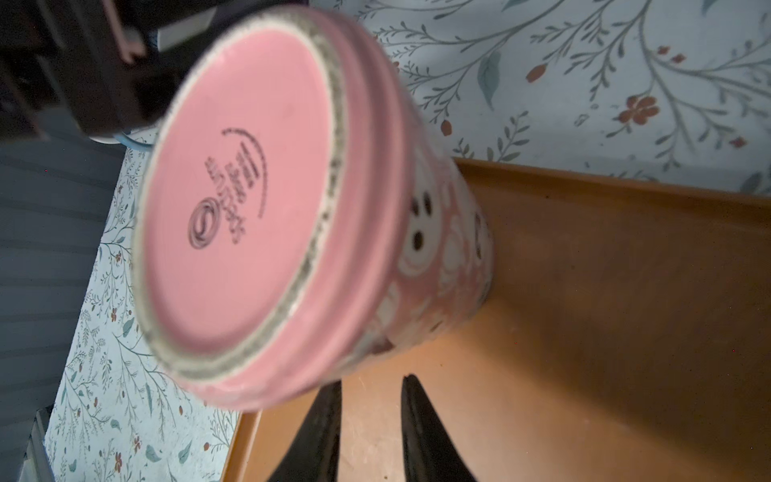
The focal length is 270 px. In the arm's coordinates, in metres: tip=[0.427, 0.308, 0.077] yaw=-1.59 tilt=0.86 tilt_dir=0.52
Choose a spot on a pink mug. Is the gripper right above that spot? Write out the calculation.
Pink mug: pixel (314, 242)
Spot straight below the gripper: (425, 359)
Gap right in the image ≈ 0.024 m (as if seen from straight overhead; perspective puts the point's pixel left of the landing spot)
Gap up in the image ≈ 0.036 m
Image right, in the arm's axes = (cos(yaw), sin(yaw)) = (cos(-1.59), sin(-1.59)) = (-0.019, -1.000)
Image up, in the arm's axes = (-sin(yaw), cos(yaw)) = (1.000, -0.019)
Move = gap right × image right + gap up × image up = 0.024 × (-0.019, -1.000) + 0.036 × (1.000, -0.019) = (0.036, -0.025) m
New position = tip + move = (0.427, 0.308) + (0.036, -0.025) = (0.463, 0.283) m
Length of the move = √(0.036² + (-0.025)²) = 0.044 m
Lined up (within 0.02 m)? 0.044 ≥ 0.02, so no
